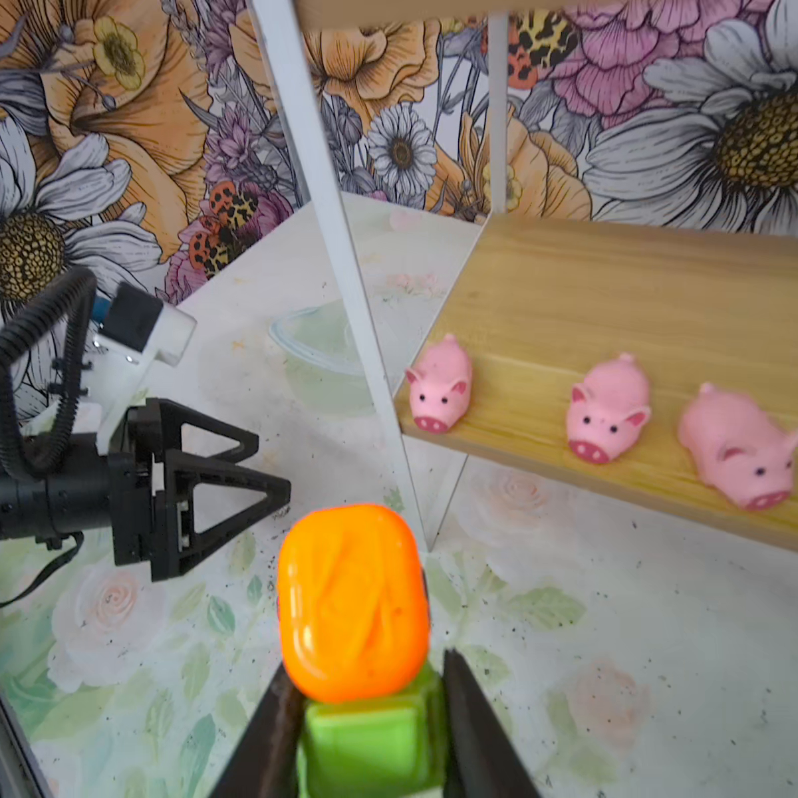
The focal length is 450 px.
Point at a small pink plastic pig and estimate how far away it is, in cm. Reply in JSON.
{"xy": [742, 450], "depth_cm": 17.3}
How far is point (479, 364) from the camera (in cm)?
26.0
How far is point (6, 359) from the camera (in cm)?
14.7
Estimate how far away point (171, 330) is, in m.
0.261
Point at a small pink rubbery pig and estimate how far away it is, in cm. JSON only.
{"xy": [441, 375], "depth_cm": 22.5}
